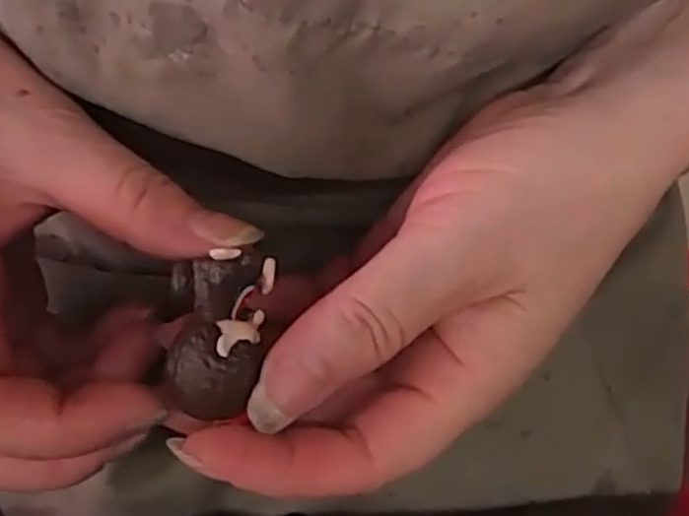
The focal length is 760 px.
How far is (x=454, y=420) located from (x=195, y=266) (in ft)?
0.24

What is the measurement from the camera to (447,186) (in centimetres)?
18.5

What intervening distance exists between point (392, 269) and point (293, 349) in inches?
1.19

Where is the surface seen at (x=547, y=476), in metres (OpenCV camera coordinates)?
(0.069, 0.074, 0.257)

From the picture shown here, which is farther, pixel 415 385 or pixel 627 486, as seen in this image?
pixel 627 486

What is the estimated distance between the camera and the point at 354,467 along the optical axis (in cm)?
18.1

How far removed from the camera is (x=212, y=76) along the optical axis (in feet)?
0.60

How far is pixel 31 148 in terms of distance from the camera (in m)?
0.19

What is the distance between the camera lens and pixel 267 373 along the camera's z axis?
17.9 cm

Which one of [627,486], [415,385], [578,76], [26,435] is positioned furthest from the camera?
[627,486]

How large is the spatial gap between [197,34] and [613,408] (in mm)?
191

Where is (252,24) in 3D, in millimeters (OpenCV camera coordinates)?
(-20, -52, 168)

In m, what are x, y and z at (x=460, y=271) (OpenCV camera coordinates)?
(0.027, 0.003, 0.176)

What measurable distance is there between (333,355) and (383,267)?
24 millimetres

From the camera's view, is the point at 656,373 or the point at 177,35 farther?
the point at 656,373

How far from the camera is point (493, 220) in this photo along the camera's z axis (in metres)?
0.18

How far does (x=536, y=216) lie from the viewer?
0.18 m

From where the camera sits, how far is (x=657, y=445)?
27.2 centimetres

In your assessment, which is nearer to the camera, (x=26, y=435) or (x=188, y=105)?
(x=26, y=435)

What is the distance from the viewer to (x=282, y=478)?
17.4cm

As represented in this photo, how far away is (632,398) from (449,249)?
0.445 feet

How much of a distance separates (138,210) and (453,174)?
0.08 metres

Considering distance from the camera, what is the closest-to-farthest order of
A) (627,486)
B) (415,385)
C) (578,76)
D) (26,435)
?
(26,435) < (415,385) < (578,76) < (627,486)
